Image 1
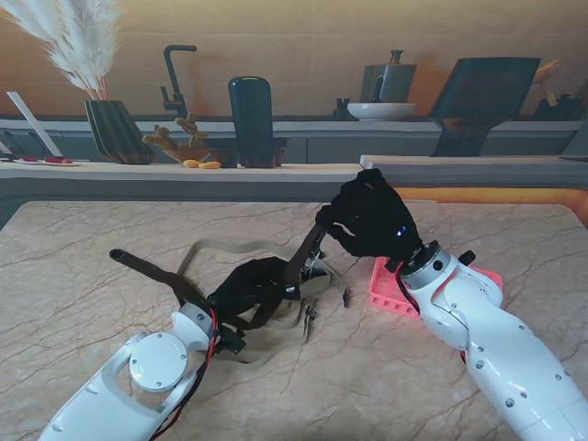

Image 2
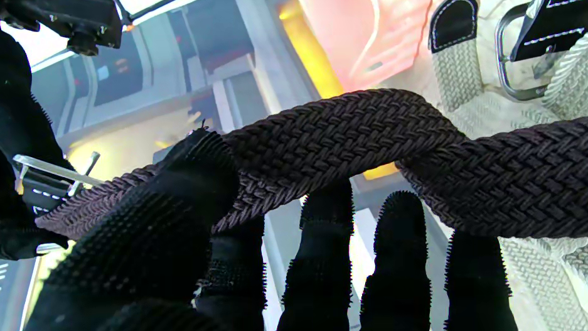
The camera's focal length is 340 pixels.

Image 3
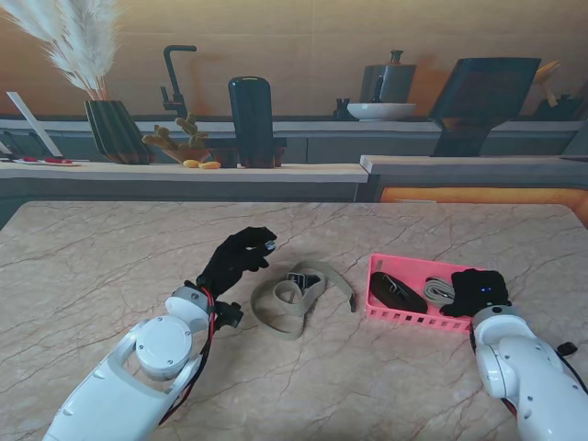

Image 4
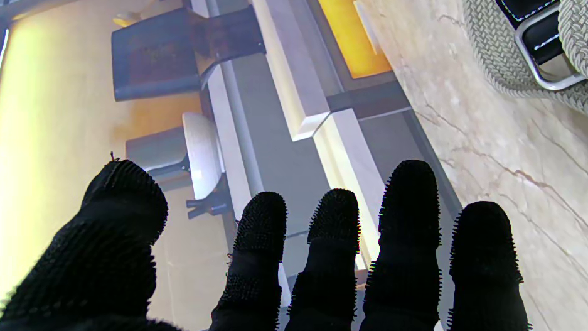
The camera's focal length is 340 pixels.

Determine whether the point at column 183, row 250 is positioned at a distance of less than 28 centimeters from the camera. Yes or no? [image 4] No.
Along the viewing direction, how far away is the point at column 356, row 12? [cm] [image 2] 39.1
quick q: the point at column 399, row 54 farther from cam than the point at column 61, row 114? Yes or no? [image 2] No.
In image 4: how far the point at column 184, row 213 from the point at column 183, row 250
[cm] 5.0
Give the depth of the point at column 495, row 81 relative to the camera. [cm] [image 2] 25.0
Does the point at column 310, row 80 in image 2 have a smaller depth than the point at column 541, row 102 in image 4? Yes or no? No.
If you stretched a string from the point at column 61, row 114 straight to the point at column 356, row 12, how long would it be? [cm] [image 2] 82.4
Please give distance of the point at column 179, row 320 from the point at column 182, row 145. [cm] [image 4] 24.0
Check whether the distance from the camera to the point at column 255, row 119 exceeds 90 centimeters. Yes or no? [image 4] No.
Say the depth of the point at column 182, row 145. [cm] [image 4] 50.5
